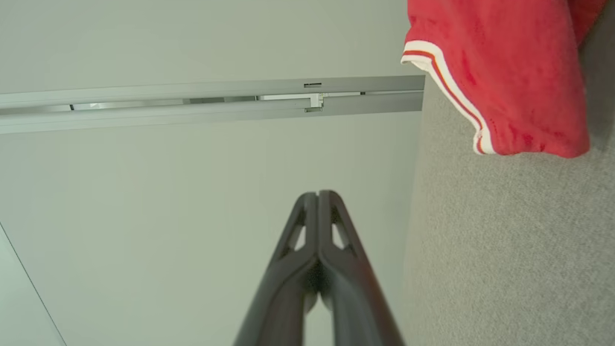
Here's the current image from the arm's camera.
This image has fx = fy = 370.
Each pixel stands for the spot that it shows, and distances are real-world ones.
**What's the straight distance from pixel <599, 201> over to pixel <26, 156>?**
73.6 cm.

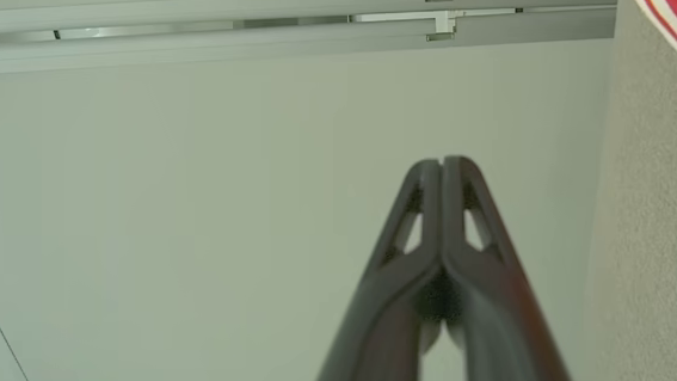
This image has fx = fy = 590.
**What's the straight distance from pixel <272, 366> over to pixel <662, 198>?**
66.5 cm.

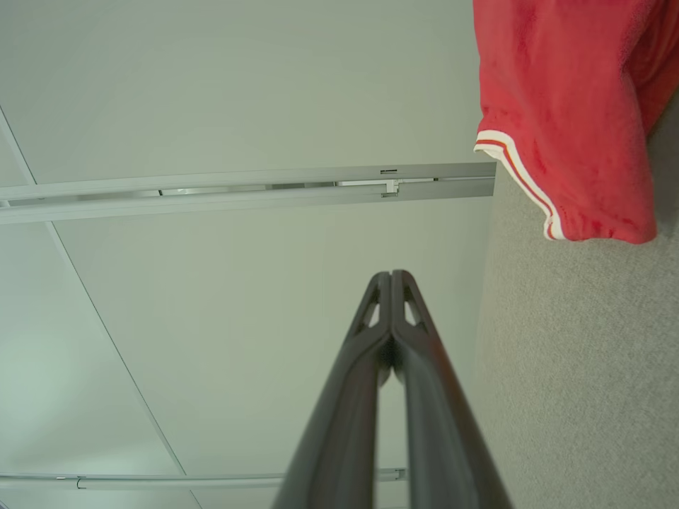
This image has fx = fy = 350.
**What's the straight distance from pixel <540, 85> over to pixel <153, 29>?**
55.9 cm.

